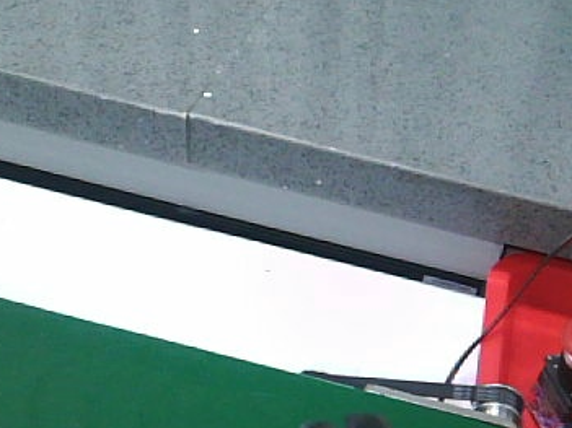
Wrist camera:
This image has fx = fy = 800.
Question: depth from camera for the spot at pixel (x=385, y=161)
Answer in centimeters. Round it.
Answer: 50

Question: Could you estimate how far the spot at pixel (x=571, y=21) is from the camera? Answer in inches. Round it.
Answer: 27

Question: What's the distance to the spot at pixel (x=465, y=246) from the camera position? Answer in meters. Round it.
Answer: 0.53

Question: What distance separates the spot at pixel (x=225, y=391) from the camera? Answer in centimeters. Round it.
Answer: 38

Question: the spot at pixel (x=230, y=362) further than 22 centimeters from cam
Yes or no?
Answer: yes

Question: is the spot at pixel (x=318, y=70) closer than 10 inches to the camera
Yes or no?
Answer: no

